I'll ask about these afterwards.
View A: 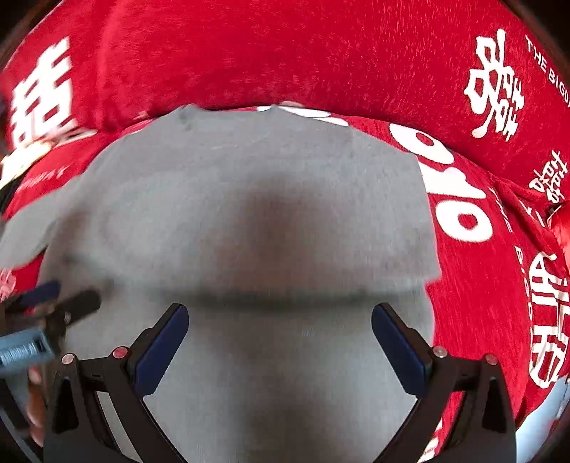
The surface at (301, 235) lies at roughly 15.9 cm from the camera.
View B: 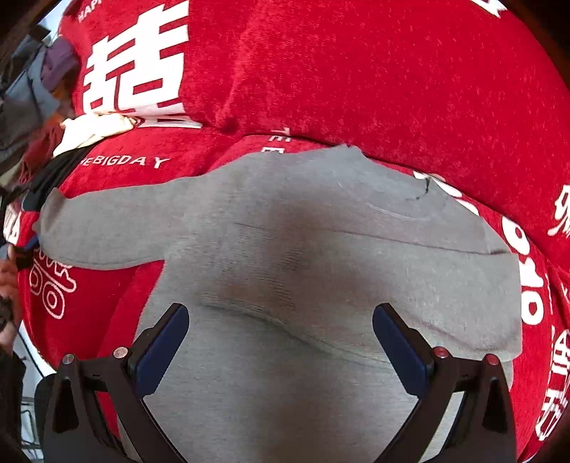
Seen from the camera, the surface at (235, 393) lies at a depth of 13.9 cm.
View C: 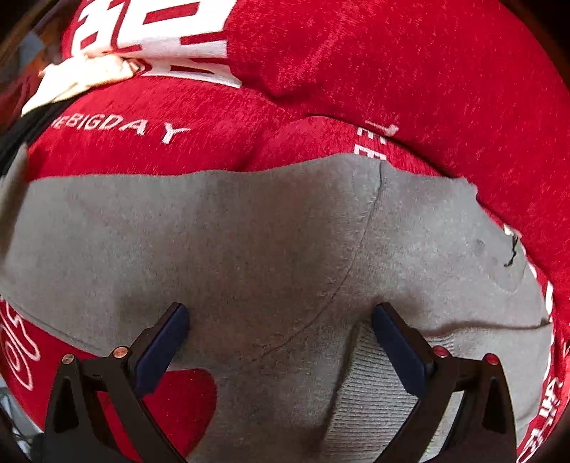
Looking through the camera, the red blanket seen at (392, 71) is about 11.8 cm away.
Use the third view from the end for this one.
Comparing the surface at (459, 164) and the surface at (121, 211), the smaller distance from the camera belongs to the surface at (121, 211).
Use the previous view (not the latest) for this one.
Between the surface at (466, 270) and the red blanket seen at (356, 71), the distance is 25.4 cm.
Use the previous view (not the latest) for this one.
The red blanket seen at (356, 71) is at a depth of 17.8 cm.
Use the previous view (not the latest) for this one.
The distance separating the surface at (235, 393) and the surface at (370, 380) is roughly 10.6 cm.
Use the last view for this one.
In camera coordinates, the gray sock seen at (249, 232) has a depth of 12.8 cm.
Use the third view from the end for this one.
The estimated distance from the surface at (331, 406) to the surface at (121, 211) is 24.2 cm.
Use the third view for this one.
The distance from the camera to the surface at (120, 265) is 10.5 cm.
